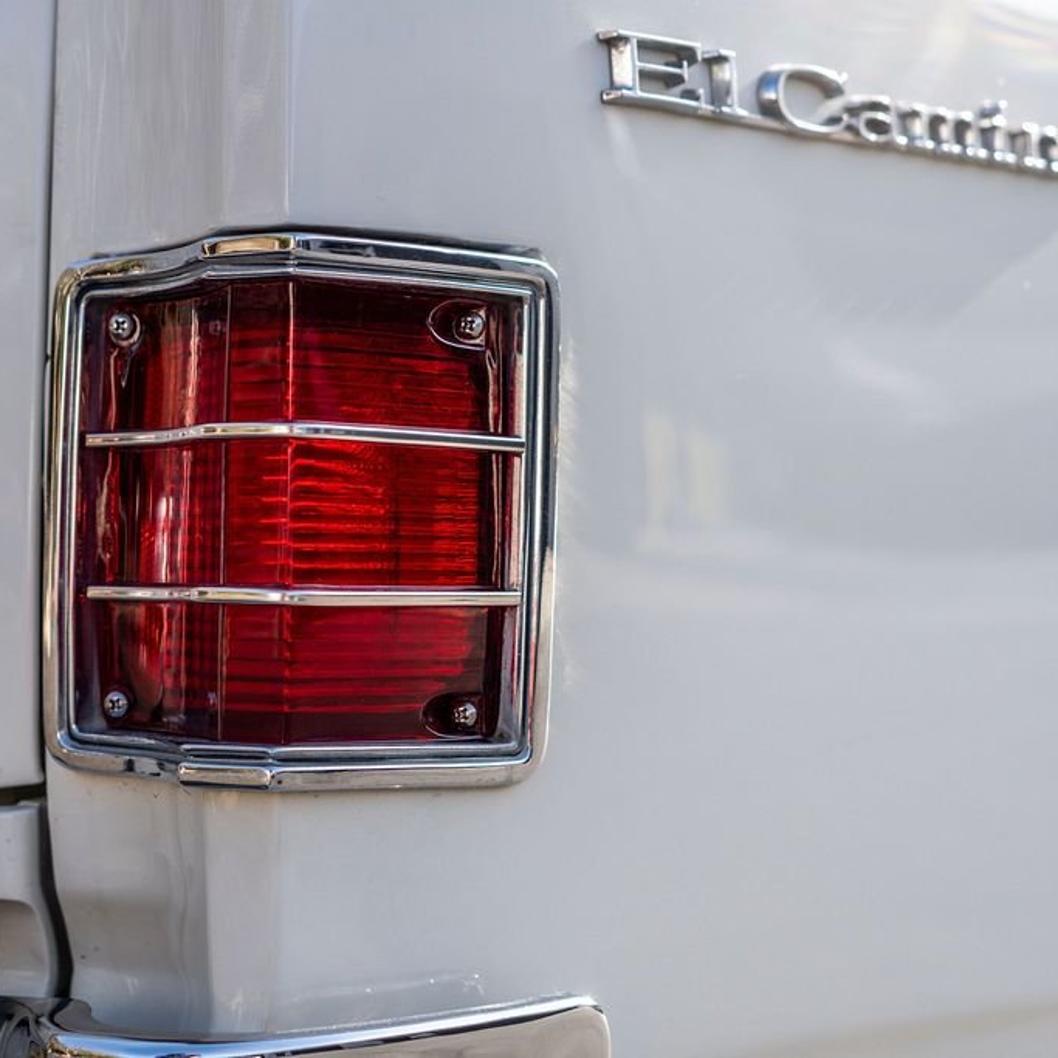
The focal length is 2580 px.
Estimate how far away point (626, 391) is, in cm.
90.2
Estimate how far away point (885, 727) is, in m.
0.947
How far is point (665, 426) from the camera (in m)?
0.907
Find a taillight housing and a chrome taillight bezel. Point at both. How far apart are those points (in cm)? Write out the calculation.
Taillight housing: at (302, 511), depth ≈ 86.8 cm
Chrome taillight bezel: at (527, 527), depth ≈ 88.3 cm
Gap across the image ≈ 7.7 cm
Depth gap = 88.3 − 86.8 = 1.5 cm
Straight-line distance = √(gap across the image² + depth gap²) = √(7.7² + 1.5²) = 7.8 cm
